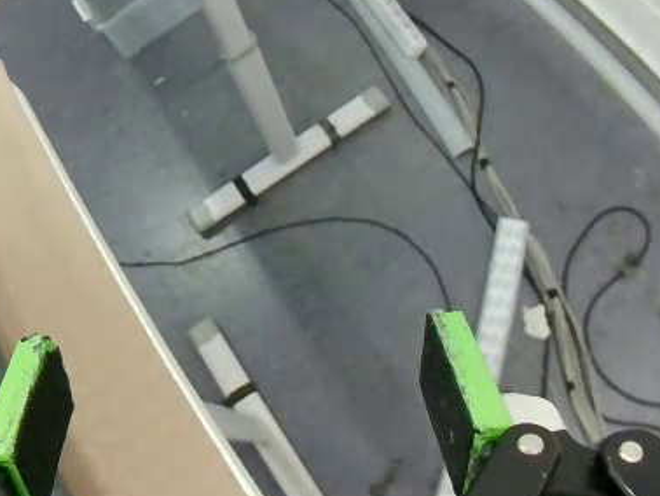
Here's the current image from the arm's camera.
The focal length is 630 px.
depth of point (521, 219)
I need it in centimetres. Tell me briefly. About 128 centimeters.
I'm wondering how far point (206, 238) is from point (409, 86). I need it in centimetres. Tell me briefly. The distance is about 57 centimeters.
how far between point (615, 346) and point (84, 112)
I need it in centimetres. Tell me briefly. approx 137 centimeters
